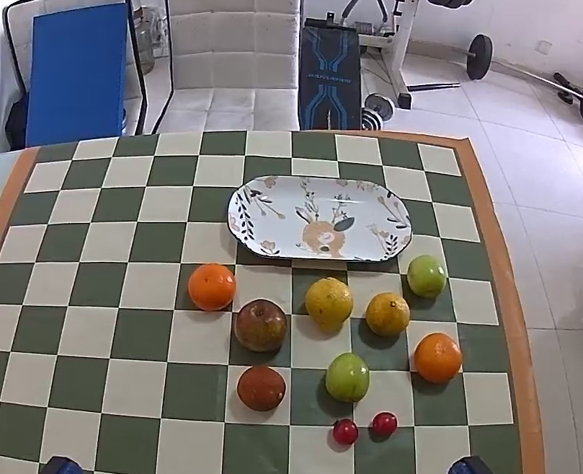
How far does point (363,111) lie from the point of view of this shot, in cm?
183 centimetres
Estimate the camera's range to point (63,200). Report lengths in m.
0.68 metres
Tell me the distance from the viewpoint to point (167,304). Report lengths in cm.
57 centimetres
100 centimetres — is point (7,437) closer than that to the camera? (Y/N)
Y
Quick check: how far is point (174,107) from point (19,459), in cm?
109 centimetres
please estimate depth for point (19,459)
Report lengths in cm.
43 centimetres
